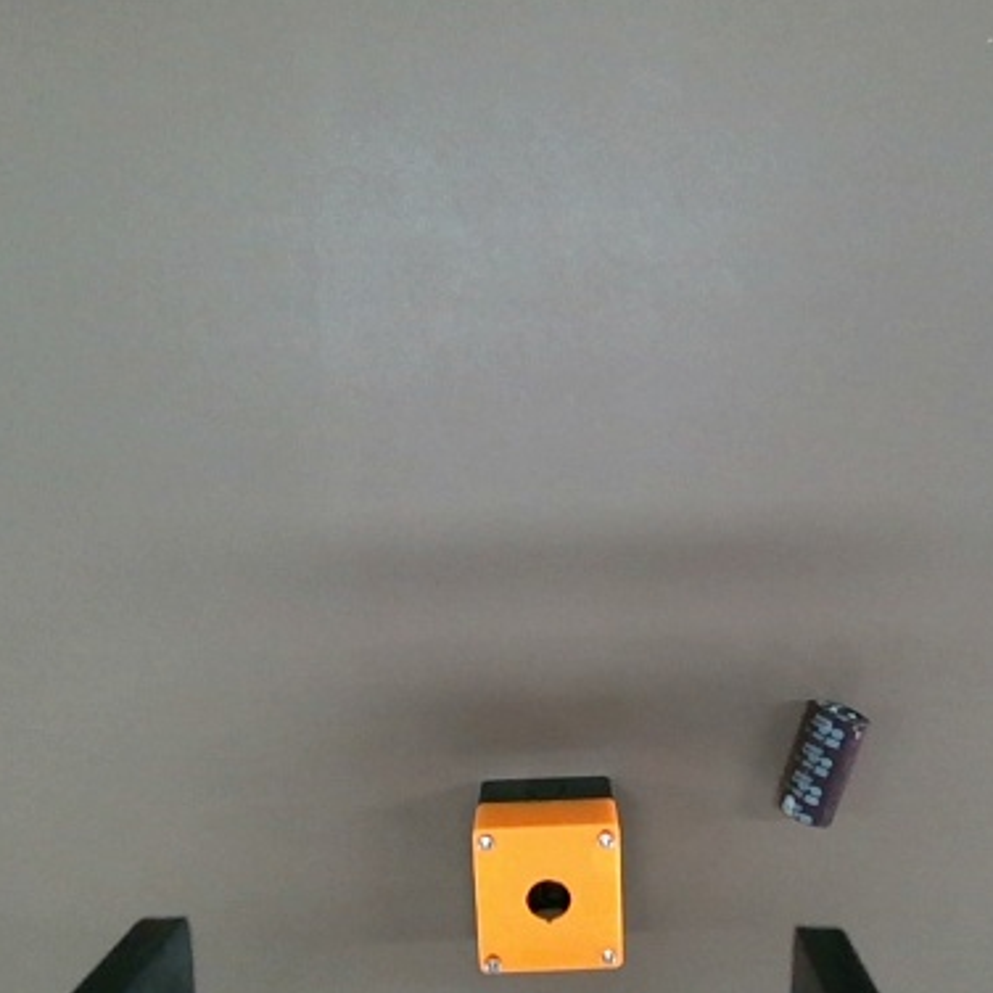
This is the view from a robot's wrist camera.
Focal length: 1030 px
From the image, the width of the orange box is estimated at 7.1 cm.
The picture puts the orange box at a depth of 49.9 cm.
